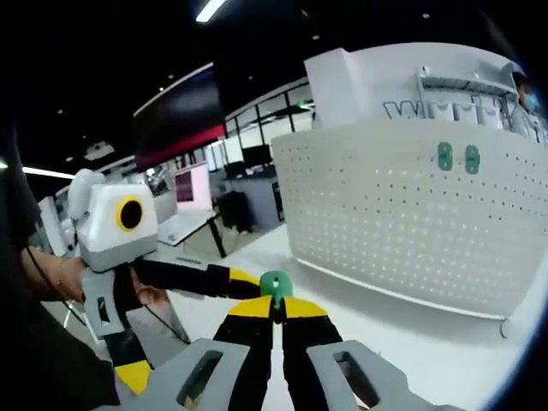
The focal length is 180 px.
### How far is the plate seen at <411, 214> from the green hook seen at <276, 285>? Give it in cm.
28.0 centimeters

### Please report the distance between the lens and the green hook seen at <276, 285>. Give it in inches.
4.8 inches

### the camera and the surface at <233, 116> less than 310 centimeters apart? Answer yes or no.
No

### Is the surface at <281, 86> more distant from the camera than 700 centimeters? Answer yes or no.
No

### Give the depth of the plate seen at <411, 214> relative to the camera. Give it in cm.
25.9 centimeters

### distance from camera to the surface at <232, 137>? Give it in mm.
5122 millimeters

